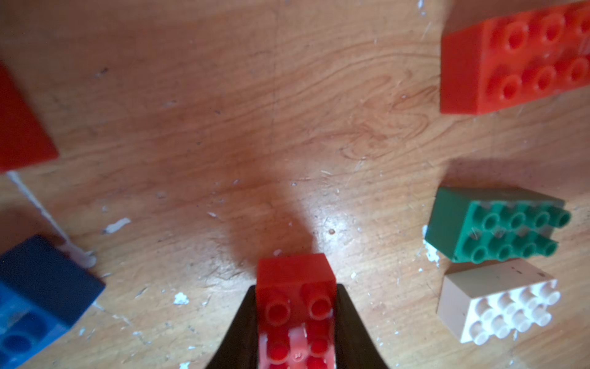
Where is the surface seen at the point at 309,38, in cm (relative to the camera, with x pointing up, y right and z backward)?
(5.0, 0.4, -7.9)

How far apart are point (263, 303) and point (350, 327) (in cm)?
3.3

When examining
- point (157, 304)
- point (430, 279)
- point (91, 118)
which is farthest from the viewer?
point (430, 279)

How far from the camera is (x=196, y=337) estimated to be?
0.107m

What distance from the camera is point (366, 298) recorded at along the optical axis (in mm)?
124

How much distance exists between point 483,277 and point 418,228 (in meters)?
0.059

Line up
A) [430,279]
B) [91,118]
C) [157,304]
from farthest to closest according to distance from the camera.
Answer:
[430,279]
[157,304]
[91,118]

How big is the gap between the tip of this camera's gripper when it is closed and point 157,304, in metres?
0.066

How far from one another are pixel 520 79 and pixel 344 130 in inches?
2.82

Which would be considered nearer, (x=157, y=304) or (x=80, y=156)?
(x=80, y=156)

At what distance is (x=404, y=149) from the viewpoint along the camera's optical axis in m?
0.101

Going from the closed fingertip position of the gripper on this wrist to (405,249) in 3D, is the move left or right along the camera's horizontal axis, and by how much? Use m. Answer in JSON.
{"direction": "right", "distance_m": 0.062}

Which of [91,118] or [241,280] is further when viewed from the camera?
[241,280]

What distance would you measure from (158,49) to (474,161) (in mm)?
153

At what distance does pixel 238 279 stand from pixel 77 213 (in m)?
0.069

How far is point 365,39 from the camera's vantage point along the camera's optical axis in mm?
83

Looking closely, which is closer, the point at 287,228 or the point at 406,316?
the point at 287,228

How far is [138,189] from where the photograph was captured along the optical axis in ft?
0.266

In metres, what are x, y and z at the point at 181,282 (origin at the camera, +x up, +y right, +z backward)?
(-0.045, -0.054, -0.096)

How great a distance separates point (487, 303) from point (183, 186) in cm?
17.1

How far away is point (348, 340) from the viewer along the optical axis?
2.64 inches

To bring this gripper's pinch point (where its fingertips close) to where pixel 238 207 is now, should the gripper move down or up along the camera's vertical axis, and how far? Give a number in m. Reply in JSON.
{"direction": "up", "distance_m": 0.039}

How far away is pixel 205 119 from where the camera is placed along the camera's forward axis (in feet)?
0.260

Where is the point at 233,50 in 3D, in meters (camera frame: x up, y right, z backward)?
(0.044, -0.023, -0.075)

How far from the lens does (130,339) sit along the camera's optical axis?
99mm

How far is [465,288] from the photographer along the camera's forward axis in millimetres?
123

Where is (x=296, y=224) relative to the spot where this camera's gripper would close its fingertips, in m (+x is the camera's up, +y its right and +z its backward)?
(0.030, -0.001, -0.005)
